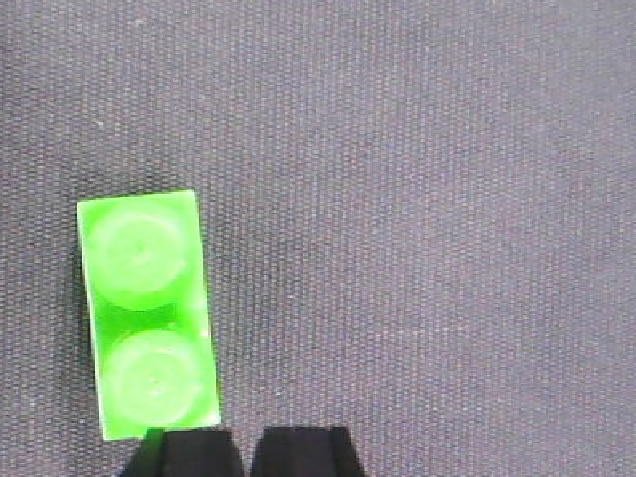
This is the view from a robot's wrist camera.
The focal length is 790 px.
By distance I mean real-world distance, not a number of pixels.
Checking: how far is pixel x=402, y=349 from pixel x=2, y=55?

around 0.147 m

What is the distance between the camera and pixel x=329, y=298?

around 0.242 m

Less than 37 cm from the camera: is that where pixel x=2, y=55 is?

yes

